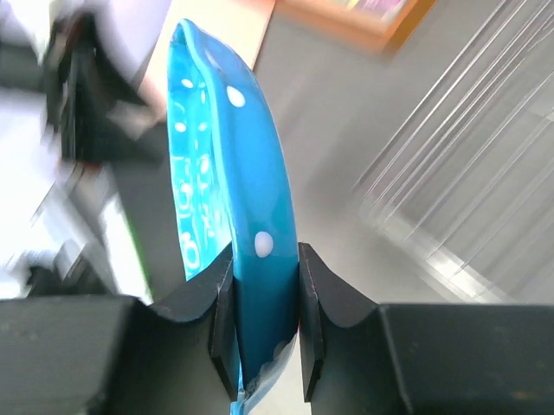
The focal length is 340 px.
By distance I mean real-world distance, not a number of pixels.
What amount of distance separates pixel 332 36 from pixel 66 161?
1.354ft

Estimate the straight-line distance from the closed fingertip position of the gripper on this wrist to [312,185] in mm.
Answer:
330

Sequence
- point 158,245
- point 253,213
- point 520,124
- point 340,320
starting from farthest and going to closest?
point 158,245, point 520,124, point 253,213, point 340,320

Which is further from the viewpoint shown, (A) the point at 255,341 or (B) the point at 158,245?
(B) the point at 158,245

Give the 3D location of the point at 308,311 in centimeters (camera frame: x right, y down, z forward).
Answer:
(0.8, 2.8, 8.9)

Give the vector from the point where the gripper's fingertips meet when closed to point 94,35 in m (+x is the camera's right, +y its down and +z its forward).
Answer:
(-0.171, -0.180, 0.168)

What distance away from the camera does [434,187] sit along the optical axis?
402 millimetres

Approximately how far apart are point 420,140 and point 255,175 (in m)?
0.375

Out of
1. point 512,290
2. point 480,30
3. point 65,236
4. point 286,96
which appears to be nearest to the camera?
point 512,290

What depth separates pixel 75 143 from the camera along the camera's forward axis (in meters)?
0.286

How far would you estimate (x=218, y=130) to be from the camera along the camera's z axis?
10.2cm

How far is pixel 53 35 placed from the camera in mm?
269

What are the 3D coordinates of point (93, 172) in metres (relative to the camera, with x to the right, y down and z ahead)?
(-0.171, -0.032, 0.313)

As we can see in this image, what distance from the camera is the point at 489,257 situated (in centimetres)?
36.1

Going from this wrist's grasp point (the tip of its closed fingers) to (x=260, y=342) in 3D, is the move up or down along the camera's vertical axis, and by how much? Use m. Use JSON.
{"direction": "down", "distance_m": 0.024}

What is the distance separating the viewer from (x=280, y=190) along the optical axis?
0.107 m

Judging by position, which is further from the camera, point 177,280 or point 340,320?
point 177,280

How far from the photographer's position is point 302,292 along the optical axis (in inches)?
4.15

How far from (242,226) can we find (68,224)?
2.359 ft

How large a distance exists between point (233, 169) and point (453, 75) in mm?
426

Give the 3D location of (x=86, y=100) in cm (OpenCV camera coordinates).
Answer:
(-15.8, -8.8, 27.7)

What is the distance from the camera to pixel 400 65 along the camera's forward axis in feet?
1.496

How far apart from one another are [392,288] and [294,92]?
319mm

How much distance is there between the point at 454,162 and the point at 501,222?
85mm

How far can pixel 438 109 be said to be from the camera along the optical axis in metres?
0.421

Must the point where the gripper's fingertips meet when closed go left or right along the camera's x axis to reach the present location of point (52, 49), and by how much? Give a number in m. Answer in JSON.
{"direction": "left", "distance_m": 0.179}
